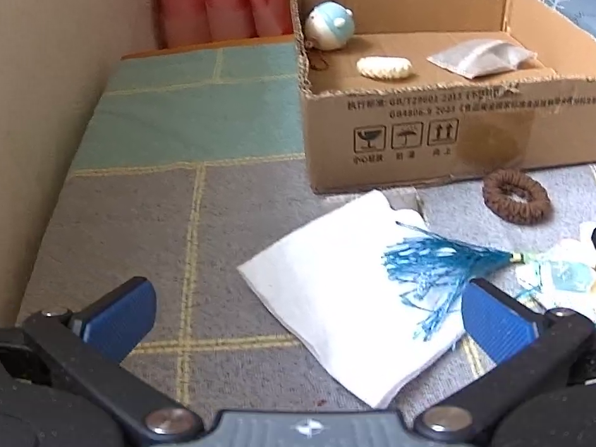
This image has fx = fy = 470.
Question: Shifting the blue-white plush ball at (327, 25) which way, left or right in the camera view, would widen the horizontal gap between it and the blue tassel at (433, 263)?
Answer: Left

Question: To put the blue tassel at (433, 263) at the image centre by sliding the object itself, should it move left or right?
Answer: Left

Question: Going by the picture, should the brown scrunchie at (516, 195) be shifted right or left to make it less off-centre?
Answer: Left

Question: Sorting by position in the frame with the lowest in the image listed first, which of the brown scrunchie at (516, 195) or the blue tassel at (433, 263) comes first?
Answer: The blue tassel

